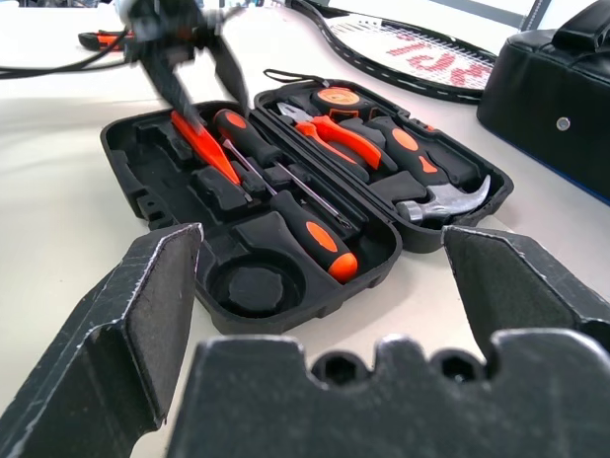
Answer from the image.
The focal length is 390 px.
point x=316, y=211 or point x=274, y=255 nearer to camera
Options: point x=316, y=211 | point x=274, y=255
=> point x=274, y=255
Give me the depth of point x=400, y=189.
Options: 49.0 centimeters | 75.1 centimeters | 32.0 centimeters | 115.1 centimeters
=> 32.0 centimeters
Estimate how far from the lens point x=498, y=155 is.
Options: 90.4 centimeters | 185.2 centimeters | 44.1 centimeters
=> 44.1 centimeters
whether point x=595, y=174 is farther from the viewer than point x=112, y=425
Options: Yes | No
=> Yes
